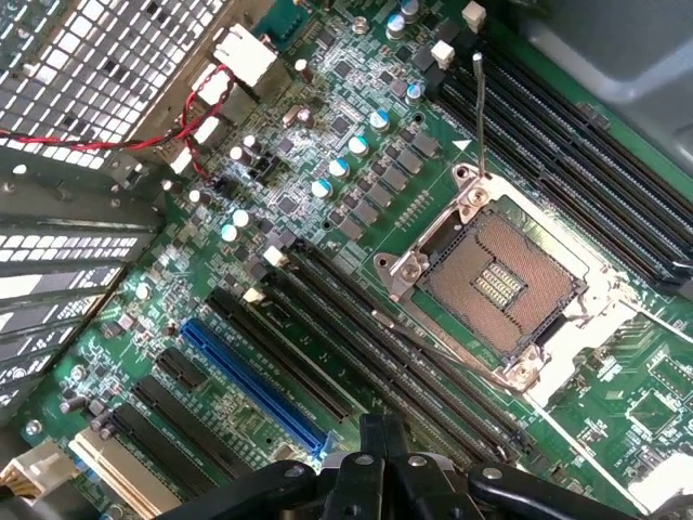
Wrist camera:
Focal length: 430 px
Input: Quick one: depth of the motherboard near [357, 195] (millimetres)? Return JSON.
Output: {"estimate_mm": 206}
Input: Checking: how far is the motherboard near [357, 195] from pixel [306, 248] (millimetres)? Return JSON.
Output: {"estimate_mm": 36}
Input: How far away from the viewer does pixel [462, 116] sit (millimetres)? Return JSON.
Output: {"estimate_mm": 194}
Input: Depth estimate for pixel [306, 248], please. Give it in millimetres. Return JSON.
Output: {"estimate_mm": 196}
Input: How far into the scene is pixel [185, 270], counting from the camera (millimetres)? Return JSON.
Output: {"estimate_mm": 219}
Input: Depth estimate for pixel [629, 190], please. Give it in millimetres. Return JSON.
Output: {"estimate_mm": 188}
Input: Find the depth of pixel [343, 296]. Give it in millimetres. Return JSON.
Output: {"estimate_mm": 209}
